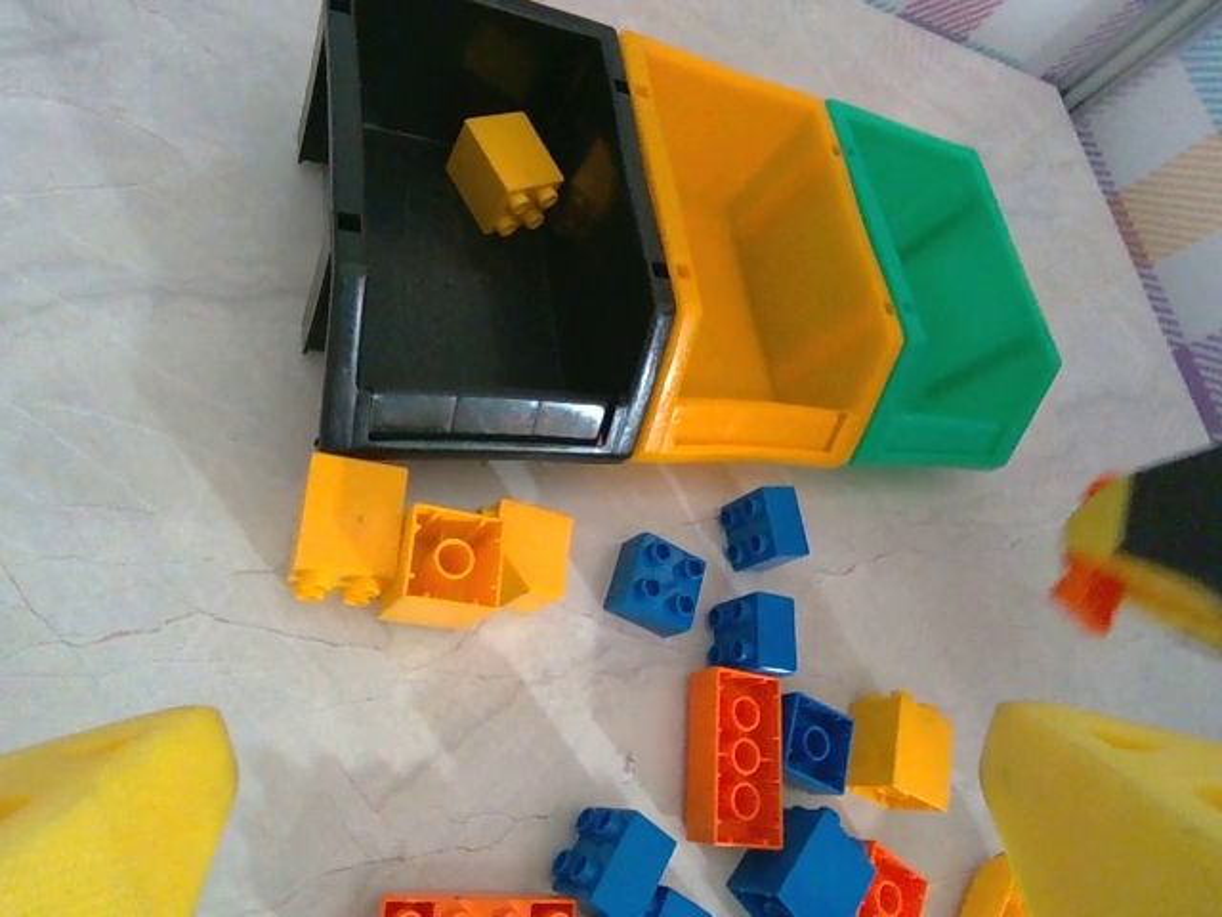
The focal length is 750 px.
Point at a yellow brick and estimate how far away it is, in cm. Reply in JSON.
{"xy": [503, 170], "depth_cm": 32.0}
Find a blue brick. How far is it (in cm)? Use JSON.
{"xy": [659, 577], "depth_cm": 30.2}
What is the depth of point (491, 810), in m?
0.259
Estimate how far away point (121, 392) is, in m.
0.252
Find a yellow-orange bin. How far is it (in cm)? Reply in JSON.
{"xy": [787, 339], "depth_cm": 38.4}
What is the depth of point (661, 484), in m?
0.342
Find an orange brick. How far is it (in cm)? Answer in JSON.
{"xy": [732, 705], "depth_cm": 29.3}
